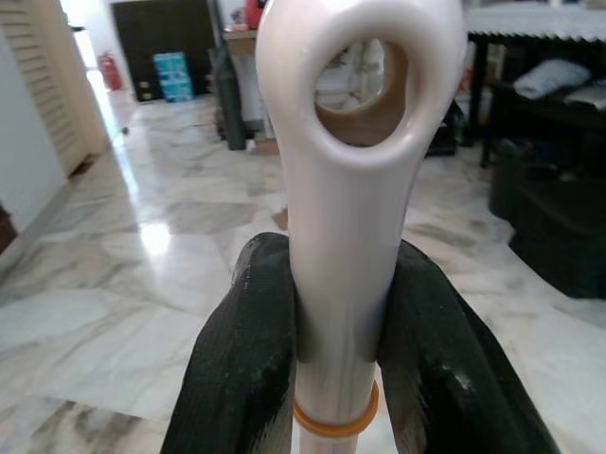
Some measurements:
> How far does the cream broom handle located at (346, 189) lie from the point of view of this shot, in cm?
approximately 6.0 centimeters
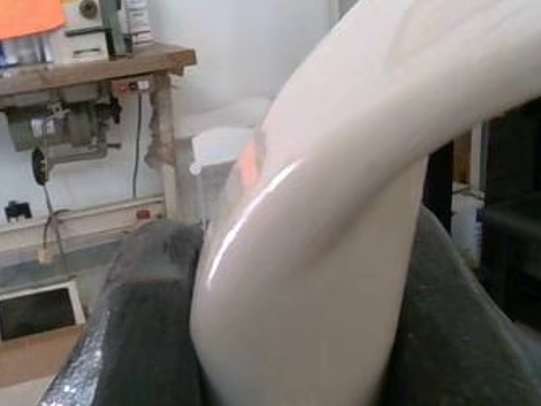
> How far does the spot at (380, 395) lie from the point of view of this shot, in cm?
approximately 6.8 centimeters
